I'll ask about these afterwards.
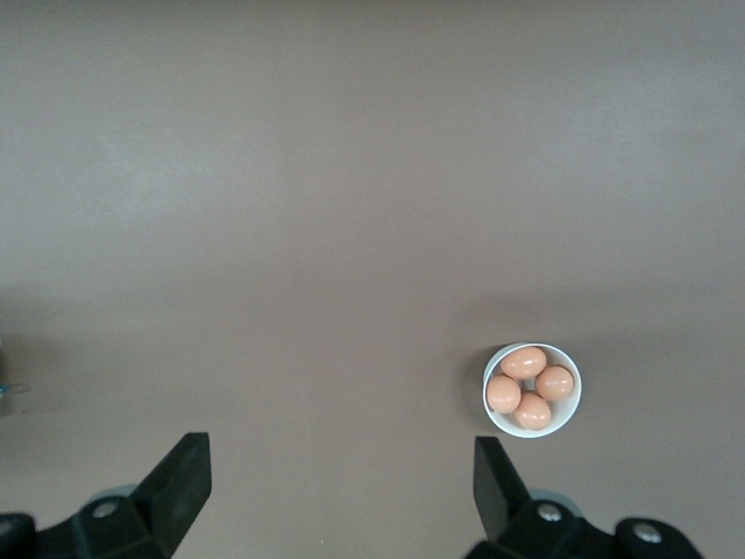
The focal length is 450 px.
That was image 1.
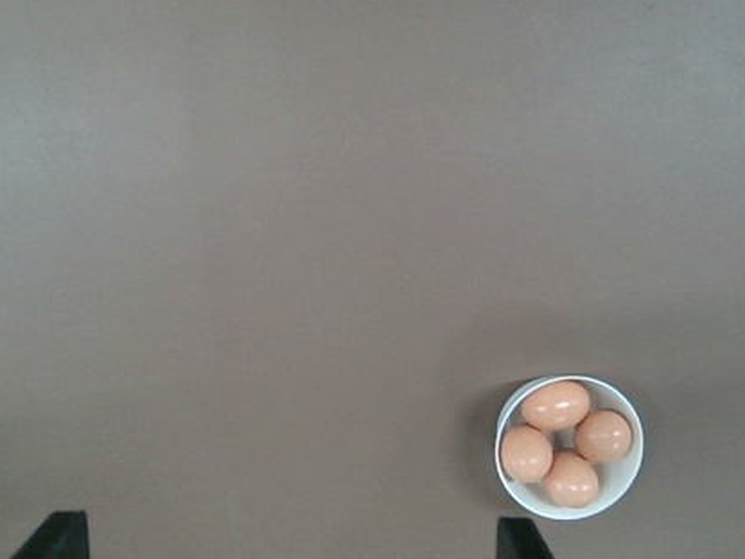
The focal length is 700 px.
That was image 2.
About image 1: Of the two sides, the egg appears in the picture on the right.
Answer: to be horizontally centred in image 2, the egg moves left.
